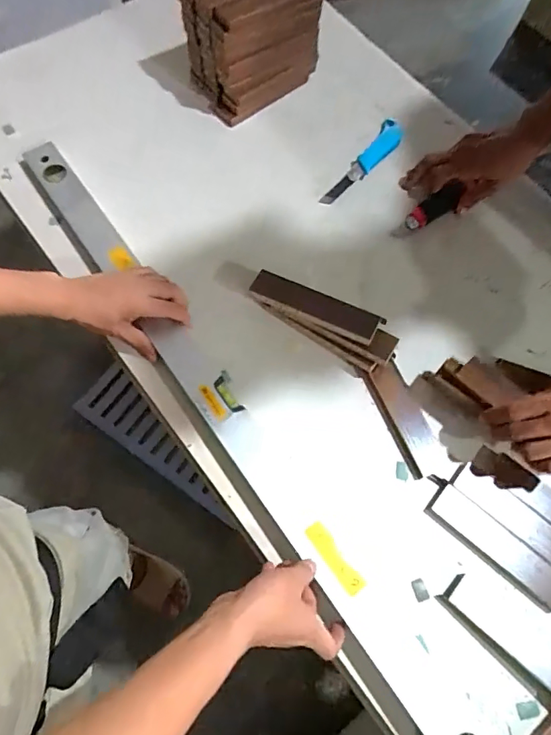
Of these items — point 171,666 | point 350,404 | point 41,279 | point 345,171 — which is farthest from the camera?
point 345,171

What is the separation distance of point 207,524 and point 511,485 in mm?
944

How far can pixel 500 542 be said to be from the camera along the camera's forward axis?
0.567m

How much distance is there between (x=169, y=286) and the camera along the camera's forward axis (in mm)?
615

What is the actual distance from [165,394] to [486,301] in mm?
456

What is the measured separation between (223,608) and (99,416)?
3.629 feet

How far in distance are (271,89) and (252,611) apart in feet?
2.503

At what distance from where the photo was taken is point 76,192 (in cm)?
74.2

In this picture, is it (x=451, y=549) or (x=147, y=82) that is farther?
(x=147, y=82)

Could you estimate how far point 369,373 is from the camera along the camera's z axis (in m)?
0.634

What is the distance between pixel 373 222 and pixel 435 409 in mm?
317

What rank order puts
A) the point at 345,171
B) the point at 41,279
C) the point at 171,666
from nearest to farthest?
the point at 171,666 < the point at 41,279 < the point at 345,171

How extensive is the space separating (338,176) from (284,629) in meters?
0.632

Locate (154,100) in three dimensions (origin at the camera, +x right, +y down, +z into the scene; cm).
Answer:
(-21.8, -48.2, 88.2)

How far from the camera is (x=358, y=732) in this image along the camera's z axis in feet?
3.471

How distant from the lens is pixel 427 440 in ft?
2.044

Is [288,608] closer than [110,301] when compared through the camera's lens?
Yes

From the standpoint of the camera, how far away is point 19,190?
75.7cm

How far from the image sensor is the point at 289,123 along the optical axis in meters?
0.790

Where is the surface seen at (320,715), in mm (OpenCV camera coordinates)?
(110, 843, 1184)

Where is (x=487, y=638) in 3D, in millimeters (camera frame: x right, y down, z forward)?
(228, 292, 526)

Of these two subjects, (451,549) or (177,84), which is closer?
(451,549)

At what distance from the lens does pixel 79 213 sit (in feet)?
2.390
